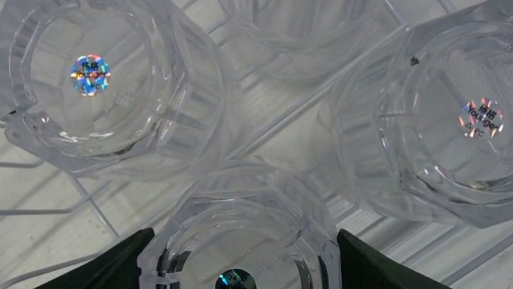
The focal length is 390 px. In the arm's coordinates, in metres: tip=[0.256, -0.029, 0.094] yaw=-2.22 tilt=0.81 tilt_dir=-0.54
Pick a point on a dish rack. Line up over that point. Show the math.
Dish rack: at (10, 222)
Going straight down, the gripper lands at: (243, 230)
Error right in the picture ≈ -0.157 m
Error up in the picture ≈ -0.015 m (as if seen from straight overhead; perspective puts the point's pixel above the landing spot)
Picture right, in the arm's axes = (cos(yaw), sin(yaw)) = (cos(-2.22), sin(-2.22)) = (-0.605, -0.797)
Picture up, in the arm's axes = (-sin(yaw), cos(yaw)) = (0.797, -0.605)
Move = error right × picture right + error up × picture up = -0.157 × (-0.605, -0.797) + (-0.015) × (0.797, -0.605) = (0.083, 0.134) m
Target = tip + move = (0.256, -0.029) + (0.083, 0.134) = (0.339, 0.105) m
Length of the move = √(0.083² + 0.134²) = 0.158 m
Lined up to begin with (within 0.02 m)? 0.158 ≥ 0.02, so no
